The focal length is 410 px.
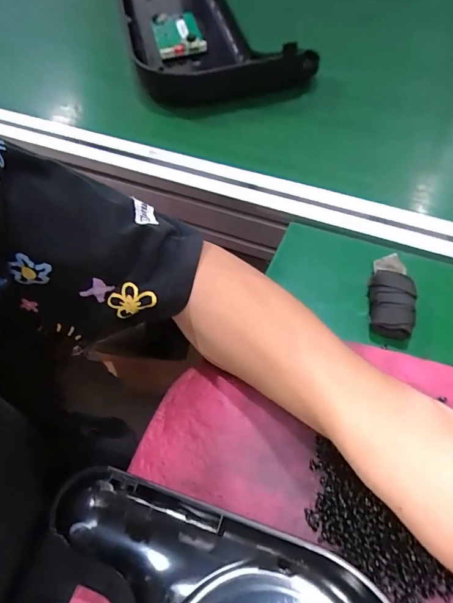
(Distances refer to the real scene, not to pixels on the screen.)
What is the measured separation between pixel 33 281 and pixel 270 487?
200 millimetres

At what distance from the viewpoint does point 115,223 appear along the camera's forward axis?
281 millimetres

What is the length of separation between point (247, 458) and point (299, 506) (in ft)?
0.135

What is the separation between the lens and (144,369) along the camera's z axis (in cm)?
91.0

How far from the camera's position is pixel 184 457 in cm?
26.6

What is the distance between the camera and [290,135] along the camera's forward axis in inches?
18.49

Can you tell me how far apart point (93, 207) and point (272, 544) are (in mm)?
233

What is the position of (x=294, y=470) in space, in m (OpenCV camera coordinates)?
(0.043, 0.106, 0.258)

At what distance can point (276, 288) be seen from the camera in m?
0.277

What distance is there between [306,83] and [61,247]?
1.196 ft

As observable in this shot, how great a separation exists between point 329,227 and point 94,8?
0.547 meters

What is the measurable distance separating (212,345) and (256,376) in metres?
0.040

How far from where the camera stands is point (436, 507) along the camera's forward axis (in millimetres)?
166

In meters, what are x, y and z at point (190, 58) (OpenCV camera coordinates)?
(-0.048, -0.326, 0.554)

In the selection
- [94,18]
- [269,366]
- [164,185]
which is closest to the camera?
[269,366]

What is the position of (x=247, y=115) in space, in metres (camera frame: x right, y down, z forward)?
(0.025, -0.214, 0.473)

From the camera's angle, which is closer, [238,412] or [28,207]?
[28,207]

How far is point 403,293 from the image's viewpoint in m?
0.306

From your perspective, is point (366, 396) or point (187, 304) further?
point (187, 304)

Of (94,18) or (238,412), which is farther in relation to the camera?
(94,18)

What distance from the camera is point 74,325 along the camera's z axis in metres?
0.309

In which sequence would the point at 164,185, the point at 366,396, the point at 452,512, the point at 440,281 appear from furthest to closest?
the point at 164,185
the point at 440,281
the point at 366,396
the point at 452,512

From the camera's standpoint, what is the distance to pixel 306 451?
263mm
